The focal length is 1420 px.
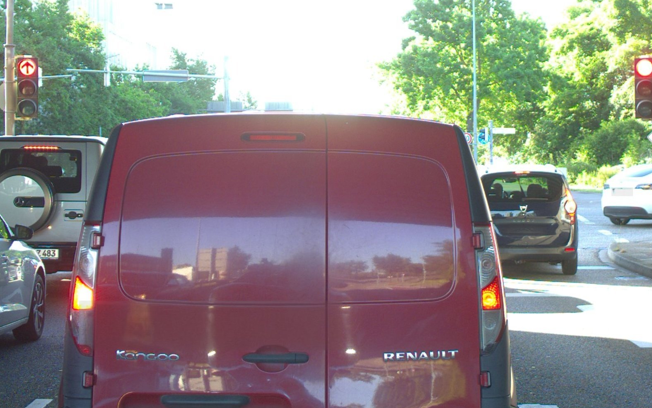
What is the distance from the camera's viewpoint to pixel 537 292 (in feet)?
59.8

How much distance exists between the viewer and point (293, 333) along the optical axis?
5051mm

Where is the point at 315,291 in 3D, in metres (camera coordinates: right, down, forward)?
(-0.04, 0.31, 5.08)

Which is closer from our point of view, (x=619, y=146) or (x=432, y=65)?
(x=432, y=65)

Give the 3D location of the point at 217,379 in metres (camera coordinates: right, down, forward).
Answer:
(-0.39, 0.62, 5.07)

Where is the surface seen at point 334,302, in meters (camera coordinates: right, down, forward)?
(0.03, 0.35, 5.05)

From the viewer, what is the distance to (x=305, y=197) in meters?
5.10

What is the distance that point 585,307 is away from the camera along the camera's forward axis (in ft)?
53.7

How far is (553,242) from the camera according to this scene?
66.1ft

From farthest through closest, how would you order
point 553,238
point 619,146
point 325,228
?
1. point 619,146
2. point 553,238
3. point 325,228

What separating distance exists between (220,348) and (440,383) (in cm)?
80

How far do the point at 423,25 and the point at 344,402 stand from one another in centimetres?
6961

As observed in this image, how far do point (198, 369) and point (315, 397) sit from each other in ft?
1.40

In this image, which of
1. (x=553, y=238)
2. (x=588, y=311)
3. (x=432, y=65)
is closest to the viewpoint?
(x=588, y=311)

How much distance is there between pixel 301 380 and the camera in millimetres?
5046

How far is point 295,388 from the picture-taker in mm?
5071

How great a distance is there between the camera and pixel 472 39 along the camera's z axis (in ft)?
239

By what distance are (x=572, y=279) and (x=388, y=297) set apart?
15558mm

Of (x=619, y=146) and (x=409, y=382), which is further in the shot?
(x=619, y=146)

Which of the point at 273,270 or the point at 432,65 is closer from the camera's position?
the point at 273,270

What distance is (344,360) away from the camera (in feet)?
16.6

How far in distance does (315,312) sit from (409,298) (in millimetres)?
347

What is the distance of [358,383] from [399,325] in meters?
0.25
